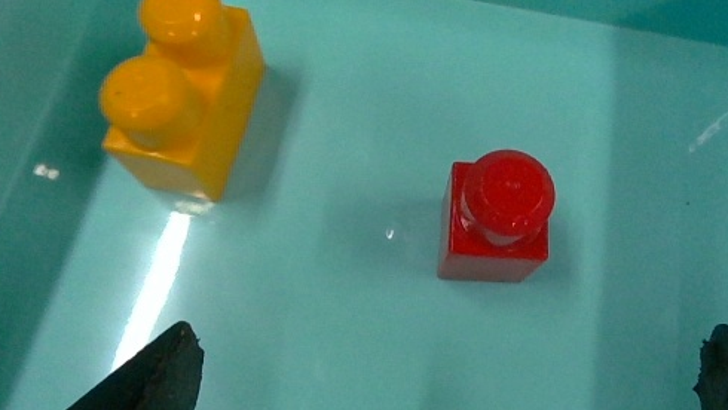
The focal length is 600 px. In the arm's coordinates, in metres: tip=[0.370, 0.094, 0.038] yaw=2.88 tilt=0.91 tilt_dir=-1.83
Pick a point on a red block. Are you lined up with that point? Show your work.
Red block: pixel (498, 196)
Where the gripper would land if lowered vertically: (415, 381)
Gap right in the image ≈ 0.023 m
Gap up in the image ≈ 0.050 m
Image right, in the arm's axes = (cos(yaw), sin(yaw)) = (cos(2.88), sin(2.88)) = (-0.966, 0.259)
Image up, in the arm's axes = (-sin(yaw), cos(yaw)) = (-0.259, -0.966)
Move = gap right * image right + gap up * image up = 0.023 * (-0.966, 0.259) + 0.050 * (-0.259, -0.966) = (-0.035, -0.042) m
Goal = tip + move = (0.370, 0.094) + (-0.035, -0.042) = (0.335, 0.052) m
Distance to move = sqrt((-0.035)^2 + (-0.042)^2) = 0.055 m
Lined up (within 0.02 m)? 0.055 >= 0.02, so no
